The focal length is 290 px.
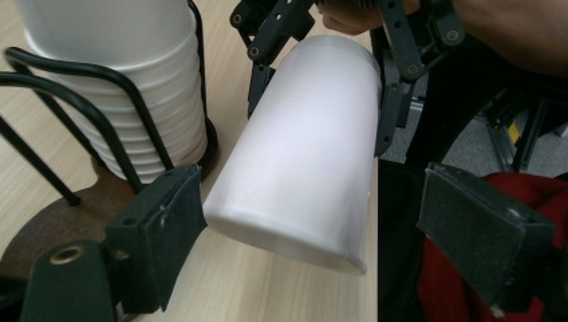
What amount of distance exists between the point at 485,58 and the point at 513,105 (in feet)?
3.38

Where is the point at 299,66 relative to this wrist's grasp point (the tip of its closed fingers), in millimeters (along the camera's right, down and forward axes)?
(-2, -54, 30)

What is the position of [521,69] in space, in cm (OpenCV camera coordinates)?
(27.3, -10.6, 33.1)

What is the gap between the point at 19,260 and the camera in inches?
7.58

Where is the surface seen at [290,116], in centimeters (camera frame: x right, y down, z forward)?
(0.2, -1.9, 12.2)

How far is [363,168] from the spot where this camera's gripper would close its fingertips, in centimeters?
2.6

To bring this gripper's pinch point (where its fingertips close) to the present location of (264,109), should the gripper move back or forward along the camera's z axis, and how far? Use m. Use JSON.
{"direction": "forward", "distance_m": 0.018}

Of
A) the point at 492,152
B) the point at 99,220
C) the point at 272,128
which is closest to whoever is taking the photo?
the point at 272,128

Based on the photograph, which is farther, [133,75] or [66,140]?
[66,140]

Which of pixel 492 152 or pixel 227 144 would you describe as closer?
pixel 227 144

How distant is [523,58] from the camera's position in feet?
1.04

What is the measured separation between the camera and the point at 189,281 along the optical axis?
0.21 metres

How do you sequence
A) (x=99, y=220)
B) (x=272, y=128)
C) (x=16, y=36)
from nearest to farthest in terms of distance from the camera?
(x=272, y=128), (x=99, y=220), (x=16, y=36)

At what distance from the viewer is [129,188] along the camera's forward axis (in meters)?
0.23

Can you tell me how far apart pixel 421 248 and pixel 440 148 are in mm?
250

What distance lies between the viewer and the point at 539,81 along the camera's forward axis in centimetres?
33.2

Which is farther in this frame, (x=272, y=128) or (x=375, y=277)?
(x=375, y=277)

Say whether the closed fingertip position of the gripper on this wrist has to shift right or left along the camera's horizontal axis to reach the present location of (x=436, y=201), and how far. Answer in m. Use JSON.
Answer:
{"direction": "right", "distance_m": 0.032}

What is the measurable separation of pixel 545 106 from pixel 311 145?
134.9cm

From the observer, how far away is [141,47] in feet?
0.48

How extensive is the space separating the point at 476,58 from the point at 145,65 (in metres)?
0.36

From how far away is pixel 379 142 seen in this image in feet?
0.50

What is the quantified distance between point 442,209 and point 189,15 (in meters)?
0.17

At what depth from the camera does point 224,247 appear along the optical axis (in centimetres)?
22.9

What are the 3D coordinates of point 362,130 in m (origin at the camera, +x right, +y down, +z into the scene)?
(0.035, -0.013, 0.129)

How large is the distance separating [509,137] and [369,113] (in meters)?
1.40

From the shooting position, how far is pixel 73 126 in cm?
20.1
